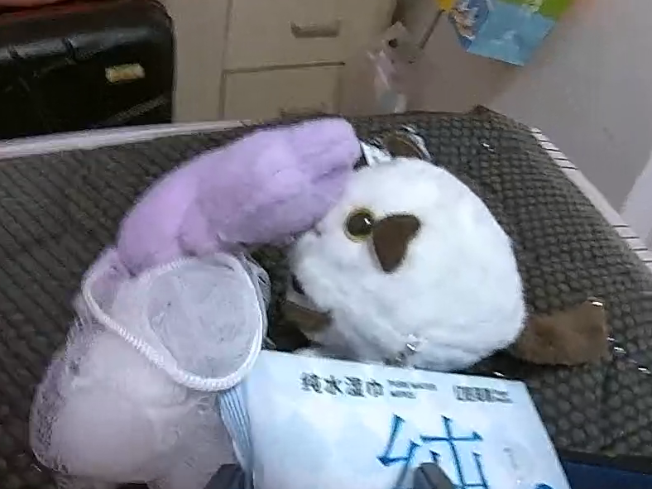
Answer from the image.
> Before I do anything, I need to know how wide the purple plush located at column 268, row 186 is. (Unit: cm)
3 cm
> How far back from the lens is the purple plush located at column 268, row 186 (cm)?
18 cm
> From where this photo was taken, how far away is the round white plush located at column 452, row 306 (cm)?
20 cm
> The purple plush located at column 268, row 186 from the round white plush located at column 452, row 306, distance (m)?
0.07 m
